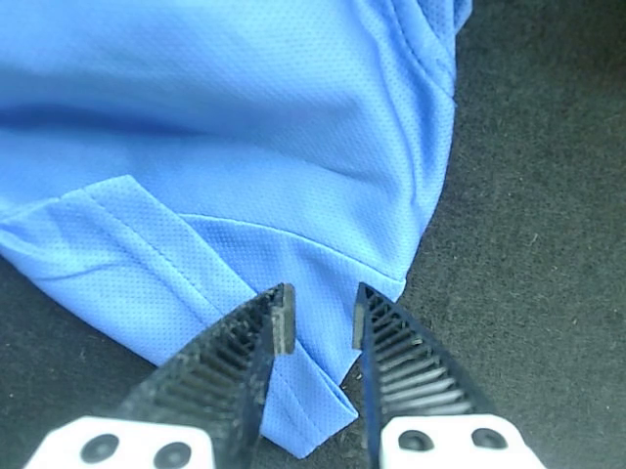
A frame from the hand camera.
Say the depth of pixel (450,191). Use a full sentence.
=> Pixel (450,191) is at a depth of 14.5 cm.
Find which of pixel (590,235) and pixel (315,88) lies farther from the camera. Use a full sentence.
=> Between pixel (590,235) and pixel (315,88), the greater distance from the camera belongs to pixel (590,235).
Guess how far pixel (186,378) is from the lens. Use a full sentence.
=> In this image, the depth of pixel (186,378) is roughly 9.0 cm.
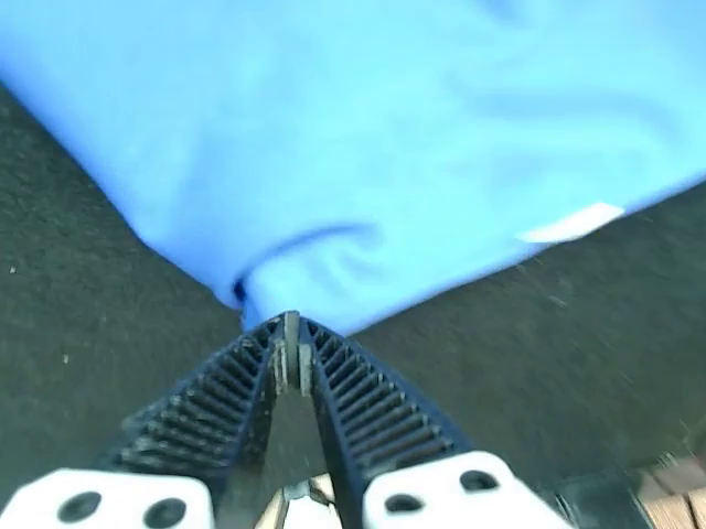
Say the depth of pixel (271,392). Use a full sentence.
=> Pixel (271,392) is at a depth of 11.1 cm.
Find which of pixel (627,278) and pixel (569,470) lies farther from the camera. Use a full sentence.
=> Between pixel (627,278) and pixel (569,470), the greater distance from the camera belongs to pixel (569,470).
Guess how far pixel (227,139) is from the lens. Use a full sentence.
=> In this image, the depth of pixel (227,139) is roughly 13.6 cm.
